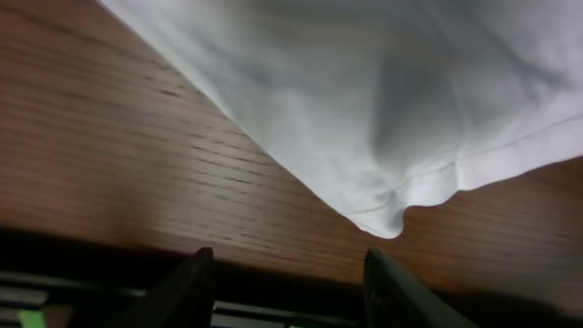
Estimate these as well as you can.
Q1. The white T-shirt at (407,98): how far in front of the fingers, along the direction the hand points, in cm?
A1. Something like 4.8 centimeters.

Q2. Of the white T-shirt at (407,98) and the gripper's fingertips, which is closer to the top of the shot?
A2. The white T-shirt at (407,98) is closer to the top edge than the gripper's fingertips.

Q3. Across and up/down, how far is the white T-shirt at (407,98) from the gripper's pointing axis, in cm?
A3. Shift 4.8 centimeters to the right and 4.5 centimeters up.

